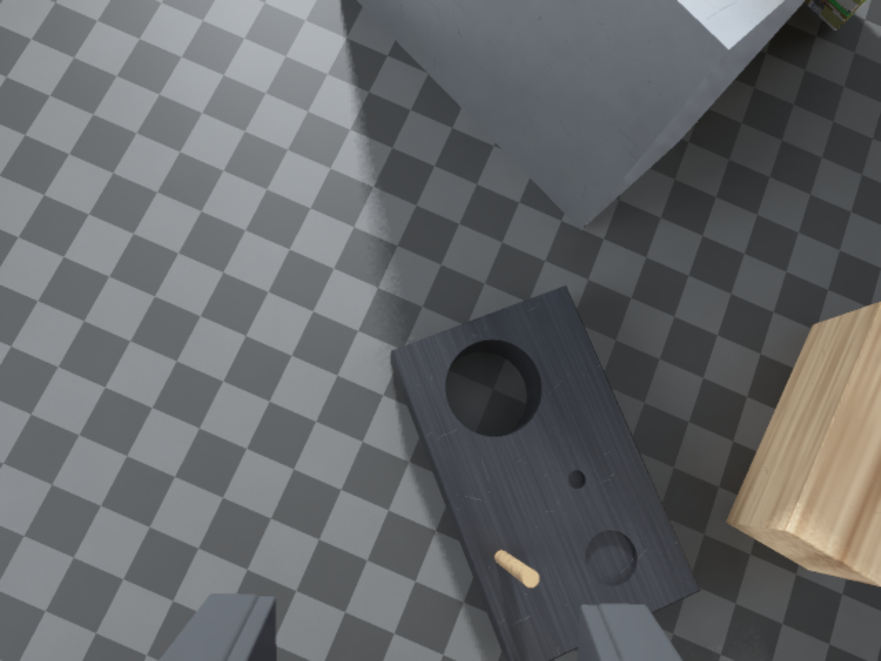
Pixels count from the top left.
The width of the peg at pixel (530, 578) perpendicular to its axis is 0.4 cm.
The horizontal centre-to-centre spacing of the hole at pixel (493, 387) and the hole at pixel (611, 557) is 6.3 cm.
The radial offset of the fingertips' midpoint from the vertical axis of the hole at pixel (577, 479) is 5.8 cm.
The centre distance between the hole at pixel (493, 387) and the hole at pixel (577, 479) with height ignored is 3.8 cm.
